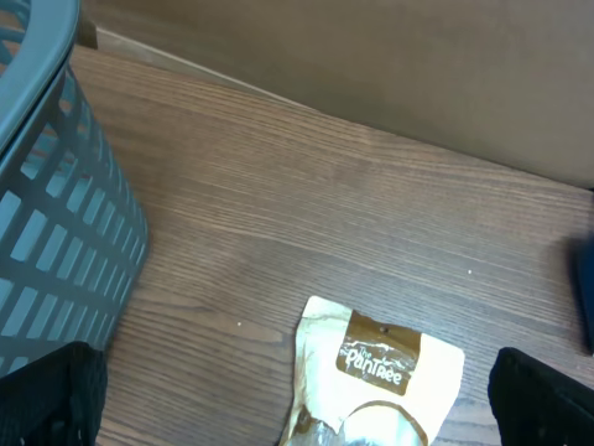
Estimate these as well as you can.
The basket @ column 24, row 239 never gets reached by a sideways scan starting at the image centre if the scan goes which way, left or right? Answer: right
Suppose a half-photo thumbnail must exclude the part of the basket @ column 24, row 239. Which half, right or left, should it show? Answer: right
